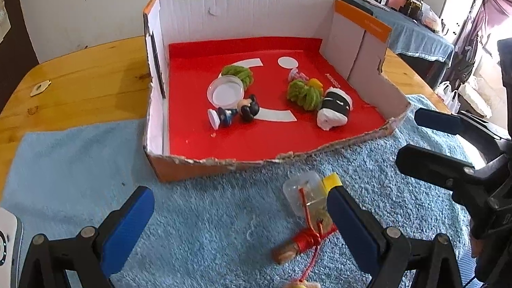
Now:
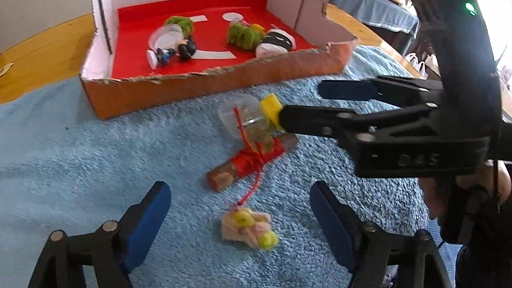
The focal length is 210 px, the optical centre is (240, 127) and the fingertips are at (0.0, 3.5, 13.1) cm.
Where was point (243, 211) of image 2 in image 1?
[301, 285]
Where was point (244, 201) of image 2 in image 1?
[303, 277]
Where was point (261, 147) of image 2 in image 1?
[321, 227]
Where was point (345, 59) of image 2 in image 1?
[398, 125]
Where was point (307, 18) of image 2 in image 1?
[362, 73]
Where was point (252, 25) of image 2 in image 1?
[311, 81]
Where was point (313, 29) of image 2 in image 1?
[368, 86]
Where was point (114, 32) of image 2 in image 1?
[165, 72]
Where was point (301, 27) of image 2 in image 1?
[355, 80]
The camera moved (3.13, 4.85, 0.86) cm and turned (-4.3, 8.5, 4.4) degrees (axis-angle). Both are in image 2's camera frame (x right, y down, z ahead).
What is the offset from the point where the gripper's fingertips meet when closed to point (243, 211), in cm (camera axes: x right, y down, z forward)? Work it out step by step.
Match in image 1: (301, 285)
Lens distortion: too large to triangulate
Depth by eye ≈ 11.5 cm
Right of the camera ≈ 0.1 cm
Down from the camera ≈ 4.9 cm
Offset = (right, down, depth) − fingertips = (0.1, 4.9, 11.5) − (0.0, 3.5, 13.1) = (0.1, 1.4, -1.6) cm
Between the fingers? yes
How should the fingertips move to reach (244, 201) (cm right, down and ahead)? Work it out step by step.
Match in image 1: (303, 277)
Lens distortion: too large to triangulate
Depth by eye ≈ 13.0 cm
Right of the camera ≈ 0.3 cm
Down from the camera ≈ 4.8 cm
Offset = (right, down, depth) − fingertips = (0.3, 4.8, 13.0) − (0.0, 3.5, 13.1) = (0.3, 1.3, -0.1) cm
Between the fingers? maybe
